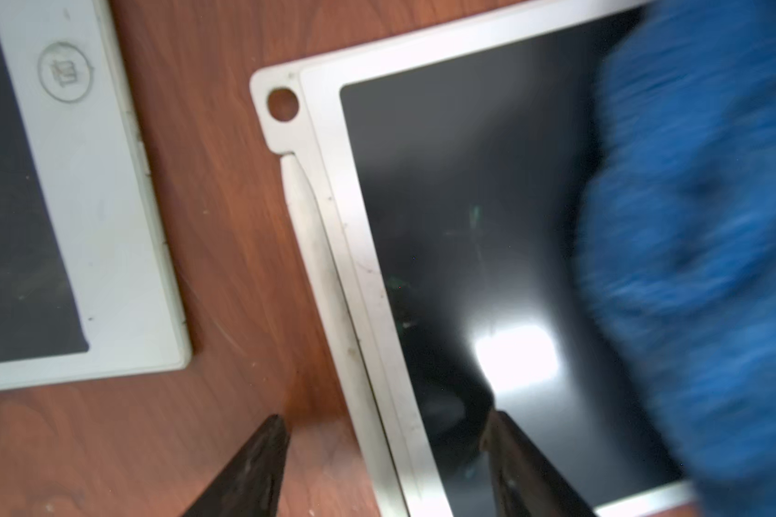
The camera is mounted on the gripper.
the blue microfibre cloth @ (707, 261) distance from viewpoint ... 67 mm
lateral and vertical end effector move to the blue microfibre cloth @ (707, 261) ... right by 69 mm; up by 55 mm
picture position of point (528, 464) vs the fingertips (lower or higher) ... lower
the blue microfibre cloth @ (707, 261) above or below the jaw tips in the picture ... above
